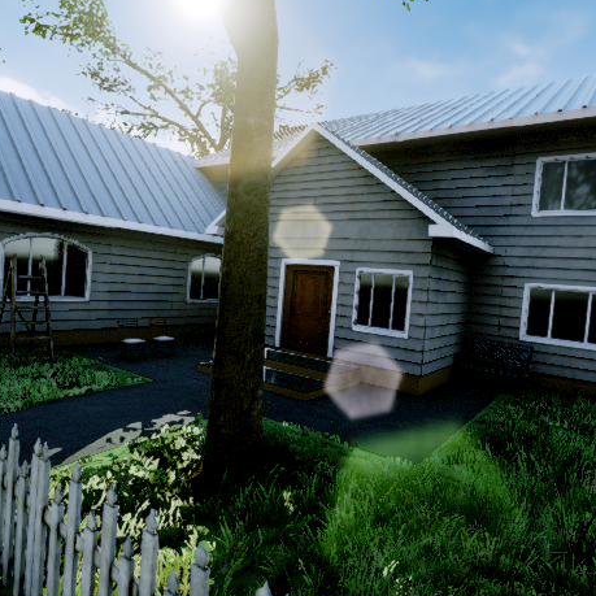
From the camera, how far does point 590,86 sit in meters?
10.9

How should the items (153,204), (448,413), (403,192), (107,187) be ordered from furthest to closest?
(153,204)
(107,187)
(403,192)
(448,413)

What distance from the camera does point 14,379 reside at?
7.85 m

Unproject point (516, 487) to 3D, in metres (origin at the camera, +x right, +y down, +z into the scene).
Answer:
(2.41, 2.09, 4.41)

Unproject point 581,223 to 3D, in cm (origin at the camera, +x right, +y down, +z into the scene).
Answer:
(645, -168, 897)

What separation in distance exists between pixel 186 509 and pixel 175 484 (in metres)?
0.53

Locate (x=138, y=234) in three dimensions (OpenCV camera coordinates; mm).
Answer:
(-4483, -1812, 12176)

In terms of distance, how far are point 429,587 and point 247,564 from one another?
1398mm

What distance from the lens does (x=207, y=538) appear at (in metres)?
3.63

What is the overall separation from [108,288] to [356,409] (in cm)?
787

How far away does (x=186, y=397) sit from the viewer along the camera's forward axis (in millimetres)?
7336

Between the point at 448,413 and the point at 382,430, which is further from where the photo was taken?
the point at 448,413

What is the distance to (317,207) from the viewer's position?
988cm

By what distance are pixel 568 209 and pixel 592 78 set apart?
625 centimetres

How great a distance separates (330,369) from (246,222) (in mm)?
5010

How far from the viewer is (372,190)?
29.4ft

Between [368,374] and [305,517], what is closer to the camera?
[305,517]

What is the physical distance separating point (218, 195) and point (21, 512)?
14167 millimetres

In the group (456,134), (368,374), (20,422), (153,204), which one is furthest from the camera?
(153,204)

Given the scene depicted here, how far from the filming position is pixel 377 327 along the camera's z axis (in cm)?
887

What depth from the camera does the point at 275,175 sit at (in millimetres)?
10689

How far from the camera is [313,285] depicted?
32.8 feet

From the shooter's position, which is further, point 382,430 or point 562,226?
point 562,226
